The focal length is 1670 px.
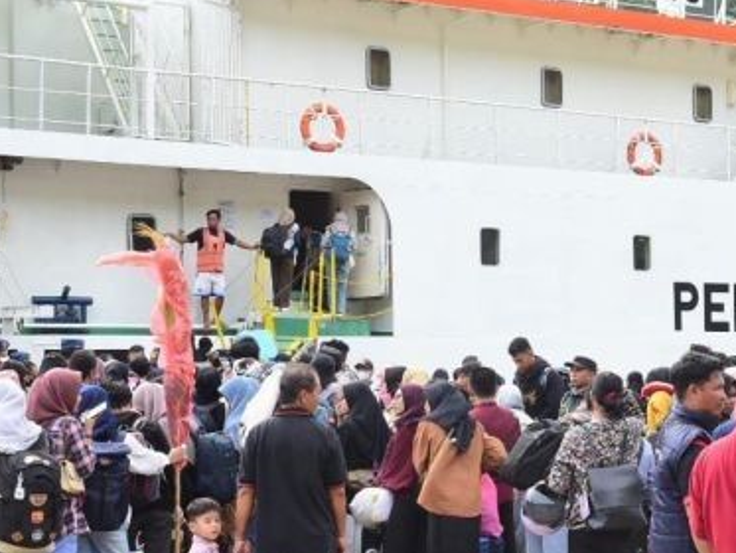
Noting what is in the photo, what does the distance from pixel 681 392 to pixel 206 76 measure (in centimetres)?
1121

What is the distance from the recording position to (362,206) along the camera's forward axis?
18332mm

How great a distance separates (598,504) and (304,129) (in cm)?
1021

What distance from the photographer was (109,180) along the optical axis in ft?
56.0

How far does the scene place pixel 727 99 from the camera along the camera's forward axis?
71.0 ft

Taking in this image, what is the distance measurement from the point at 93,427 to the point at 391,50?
11.0 metres

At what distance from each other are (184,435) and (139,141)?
294 inches

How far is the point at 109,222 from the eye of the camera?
55.9ft

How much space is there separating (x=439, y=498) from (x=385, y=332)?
8.11 metres

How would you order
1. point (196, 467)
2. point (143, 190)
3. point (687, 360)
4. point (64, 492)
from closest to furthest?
point (687, 360), point (64, 492), point (196, 467), point (143, 190)

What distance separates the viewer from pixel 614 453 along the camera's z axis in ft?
25.9

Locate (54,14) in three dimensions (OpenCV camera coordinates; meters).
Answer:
(-3.41, -2.85, 18.68)

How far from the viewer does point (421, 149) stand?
755 inches

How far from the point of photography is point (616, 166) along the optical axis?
20322 mm

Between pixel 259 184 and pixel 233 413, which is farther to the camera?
pixel 259 184

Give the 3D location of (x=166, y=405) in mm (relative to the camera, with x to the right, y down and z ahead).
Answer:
(-1143, 738, 9605)

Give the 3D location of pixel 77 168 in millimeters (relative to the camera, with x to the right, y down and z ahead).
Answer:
(-2860, -1060, 16850)

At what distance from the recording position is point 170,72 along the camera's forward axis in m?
17.5

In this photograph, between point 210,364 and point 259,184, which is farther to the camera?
point 259,184

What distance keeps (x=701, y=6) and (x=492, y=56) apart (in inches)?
119

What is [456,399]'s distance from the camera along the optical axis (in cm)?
961

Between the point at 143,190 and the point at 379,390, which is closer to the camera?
the point at 379,390

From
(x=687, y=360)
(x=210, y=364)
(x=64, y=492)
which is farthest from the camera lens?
(x=210, y=364)
